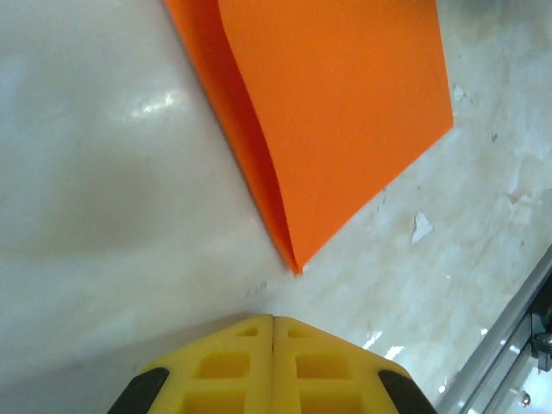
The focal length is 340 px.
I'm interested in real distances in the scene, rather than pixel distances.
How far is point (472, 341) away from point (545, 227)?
0.11m

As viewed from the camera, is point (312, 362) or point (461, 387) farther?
point (461, 387)

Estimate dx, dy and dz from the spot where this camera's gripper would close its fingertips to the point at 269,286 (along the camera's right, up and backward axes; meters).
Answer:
(-0.001, 0.013, -0.002)

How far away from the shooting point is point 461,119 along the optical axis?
143 millimetres

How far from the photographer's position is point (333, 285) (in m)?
0.11

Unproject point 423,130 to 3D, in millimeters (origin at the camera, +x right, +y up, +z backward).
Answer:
(57, 30, -126)

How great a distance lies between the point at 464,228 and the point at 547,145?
0.11 meters

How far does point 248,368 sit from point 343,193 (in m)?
0.06

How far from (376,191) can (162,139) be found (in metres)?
0.07

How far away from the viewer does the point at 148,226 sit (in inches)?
2.88

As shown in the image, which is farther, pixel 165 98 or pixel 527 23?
pixel 527 23

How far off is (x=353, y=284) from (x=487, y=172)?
102mm

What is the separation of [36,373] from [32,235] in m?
0.03

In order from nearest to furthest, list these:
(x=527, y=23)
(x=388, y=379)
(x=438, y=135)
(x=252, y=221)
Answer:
(x=388, y=379), (x=252, y=221), (x=438, y=135), (x=527, y=23)

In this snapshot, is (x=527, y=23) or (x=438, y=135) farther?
(x=527, y=23)

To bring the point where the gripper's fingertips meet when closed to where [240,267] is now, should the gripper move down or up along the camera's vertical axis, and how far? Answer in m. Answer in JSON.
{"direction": "up", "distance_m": 0.019}

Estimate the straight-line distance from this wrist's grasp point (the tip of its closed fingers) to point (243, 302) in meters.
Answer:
0.01

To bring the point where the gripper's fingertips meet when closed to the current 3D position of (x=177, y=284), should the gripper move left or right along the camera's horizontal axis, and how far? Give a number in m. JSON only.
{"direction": "left", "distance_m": 0.023}

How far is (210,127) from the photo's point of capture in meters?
0.08

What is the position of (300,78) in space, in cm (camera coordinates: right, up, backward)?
(0.8, 3.5, -9.0)

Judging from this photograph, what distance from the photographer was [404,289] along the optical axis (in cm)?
13.7

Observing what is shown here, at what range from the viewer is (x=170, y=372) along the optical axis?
0.06 m

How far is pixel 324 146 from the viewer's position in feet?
0.32

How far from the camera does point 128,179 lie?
6.9 centimetres

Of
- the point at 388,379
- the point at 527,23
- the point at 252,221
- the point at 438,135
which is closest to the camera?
the point at 388,379

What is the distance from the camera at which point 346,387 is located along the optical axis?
5.9 centimetres

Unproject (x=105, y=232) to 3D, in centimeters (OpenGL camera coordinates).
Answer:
(-3.3, -0.5, -6.8)
